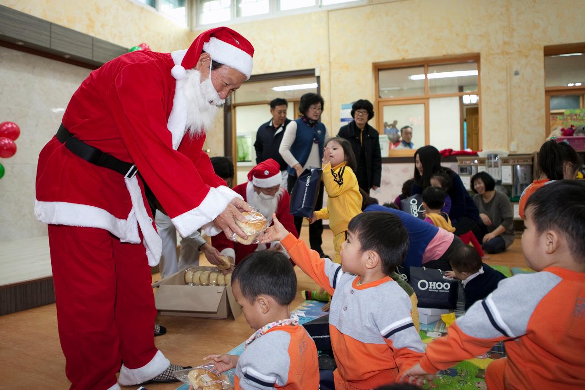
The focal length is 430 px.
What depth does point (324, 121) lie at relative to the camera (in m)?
7.91

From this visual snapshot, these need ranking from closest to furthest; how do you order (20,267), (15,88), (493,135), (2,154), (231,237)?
1. (231,237)
2. (20,267)
3. (2,154)
4. (15,88)
5. (493,135)

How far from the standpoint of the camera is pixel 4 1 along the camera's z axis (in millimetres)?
5336

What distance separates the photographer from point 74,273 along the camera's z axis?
5.01 ft

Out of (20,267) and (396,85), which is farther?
(396,85)

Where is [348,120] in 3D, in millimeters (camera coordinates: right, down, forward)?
(998, -1337, 7652)

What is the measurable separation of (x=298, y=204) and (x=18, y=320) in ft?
6.64

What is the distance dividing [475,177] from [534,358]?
4782 mm

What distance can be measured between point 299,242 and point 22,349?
173 cm

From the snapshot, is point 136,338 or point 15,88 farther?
point 15,88

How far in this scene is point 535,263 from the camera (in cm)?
121

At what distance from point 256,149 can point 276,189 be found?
5.46ft

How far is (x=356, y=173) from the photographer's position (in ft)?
15.5

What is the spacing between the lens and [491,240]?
5074 mm

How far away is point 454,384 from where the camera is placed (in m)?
1.85

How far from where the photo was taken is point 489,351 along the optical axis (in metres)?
2.20

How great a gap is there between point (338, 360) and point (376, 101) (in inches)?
266

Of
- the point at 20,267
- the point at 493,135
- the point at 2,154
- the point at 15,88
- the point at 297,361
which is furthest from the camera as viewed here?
the point at 493,135

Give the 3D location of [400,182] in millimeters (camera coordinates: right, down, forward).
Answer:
(1877, -223, 7484)

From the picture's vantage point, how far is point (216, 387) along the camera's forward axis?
155 centimetres

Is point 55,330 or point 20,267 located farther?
point 20,267

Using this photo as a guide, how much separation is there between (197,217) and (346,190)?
1.64 meters

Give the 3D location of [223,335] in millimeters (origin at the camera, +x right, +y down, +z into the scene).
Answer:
(-407, 830, 2539)
